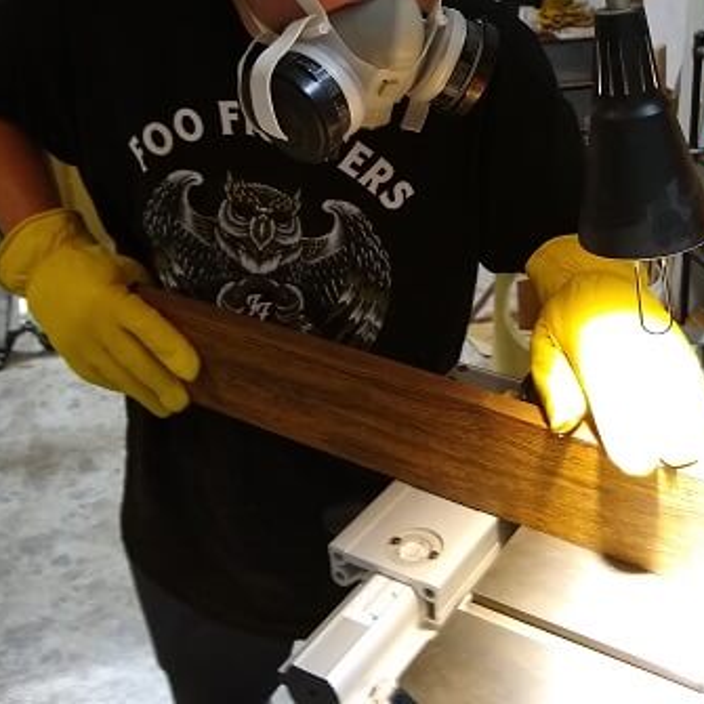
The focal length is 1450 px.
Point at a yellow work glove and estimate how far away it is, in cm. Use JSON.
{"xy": [616, 362], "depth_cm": 105.3}
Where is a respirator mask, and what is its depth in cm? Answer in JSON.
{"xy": [358, 51], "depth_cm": 104.2}
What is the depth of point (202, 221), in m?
1.243
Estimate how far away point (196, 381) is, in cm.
123.4
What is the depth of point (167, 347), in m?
1.202
